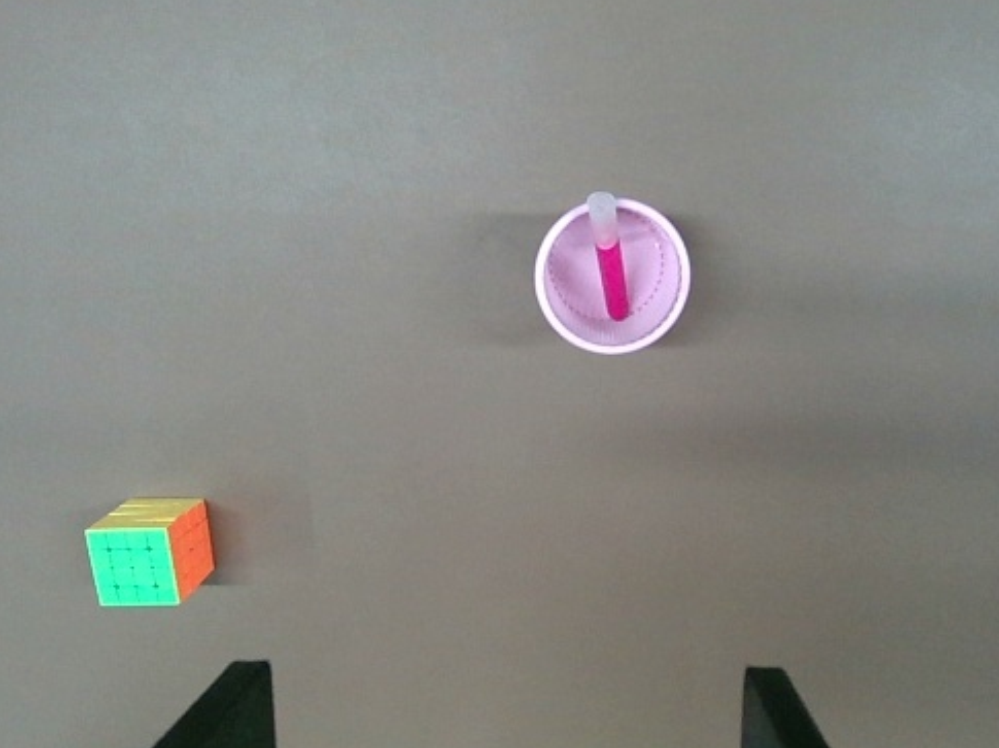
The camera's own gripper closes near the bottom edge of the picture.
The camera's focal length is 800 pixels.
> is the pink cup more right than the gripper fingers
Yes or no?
Yes
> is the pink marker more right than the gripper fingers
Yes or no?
Yes
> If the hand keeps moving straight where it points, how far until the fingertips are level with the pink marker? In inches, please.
11.5 inches
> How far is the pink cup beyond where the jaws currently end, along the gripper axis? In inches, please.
15.7 inches
